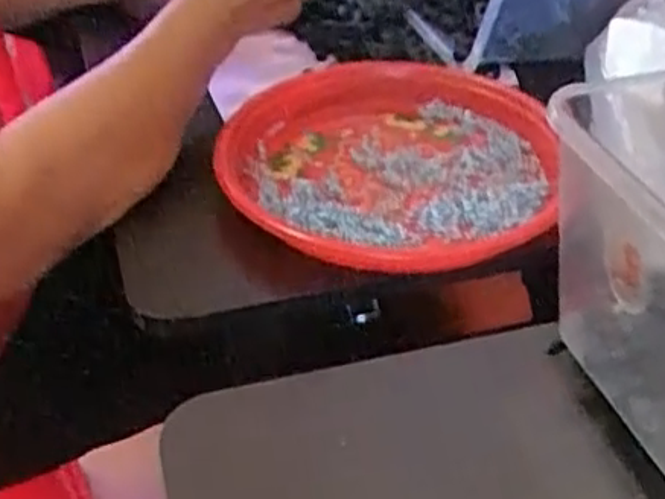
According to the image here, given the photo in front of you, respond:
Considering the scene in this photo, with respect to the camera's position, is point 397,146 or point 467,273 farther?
point 397,146

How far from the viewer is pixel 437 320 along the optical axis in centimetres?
58.7

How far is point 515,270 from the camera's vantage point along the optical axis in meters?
0.553

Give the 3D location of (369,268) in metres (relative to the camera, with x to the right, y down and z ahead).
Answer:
(0.023, 0.012, 0.547)

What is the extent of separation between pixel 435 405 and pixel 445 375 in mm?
17

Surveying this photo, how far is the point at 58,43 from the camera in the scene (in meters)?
0.976

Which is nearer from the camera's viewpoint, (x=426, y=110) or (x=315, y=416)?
(x=315, y=416)

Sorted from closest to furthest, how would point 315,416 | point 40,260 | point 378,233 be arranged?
point 315,416
point 40,260
point 378,233

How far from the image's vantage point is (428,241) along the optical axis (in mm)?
558

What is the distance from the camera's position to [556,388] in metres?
0.456

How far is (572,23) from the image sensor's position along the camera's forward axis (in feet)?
2.350

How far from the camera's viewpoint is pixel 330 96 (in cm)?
70.9

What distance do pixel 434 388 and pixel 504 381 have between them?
38 millimetres

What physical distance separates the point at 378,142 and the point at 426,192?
7.4cm

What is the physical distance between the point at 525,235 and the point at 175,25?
1.118 feet

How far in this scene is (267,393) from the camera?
45.0 centimetres

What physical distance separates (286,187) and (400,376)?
21.3 centimetres

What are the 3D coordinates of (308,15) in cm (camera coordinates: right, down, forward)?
(-2.4, -23.1, 86.3)

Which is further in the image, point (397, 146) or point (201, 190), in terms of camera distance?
point (397, 146)

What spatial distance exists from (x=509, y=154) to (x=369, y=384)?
9.31 inches

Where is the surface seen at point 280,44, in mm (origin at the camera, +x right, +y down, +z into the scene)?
(-50, -199, 848)

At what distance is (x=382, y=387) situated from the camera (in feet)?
1.483

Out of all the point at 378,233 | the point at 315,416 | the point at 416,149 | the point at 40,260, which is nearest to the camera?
the point at 315,416
